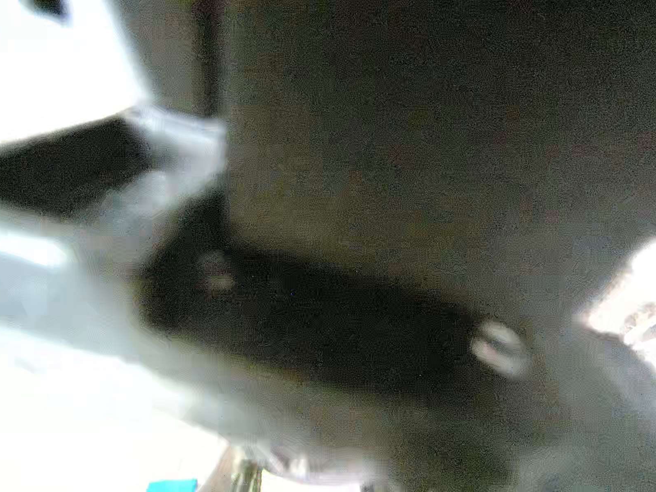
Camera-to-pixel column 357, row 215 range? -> ~1.3 inches.
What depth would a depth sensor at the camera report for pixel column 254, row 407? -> ~1.3 inches.
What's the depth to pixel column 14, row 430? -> ~6.3 inches.
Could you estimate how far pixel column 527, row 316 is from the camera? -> ~1.4 inches.
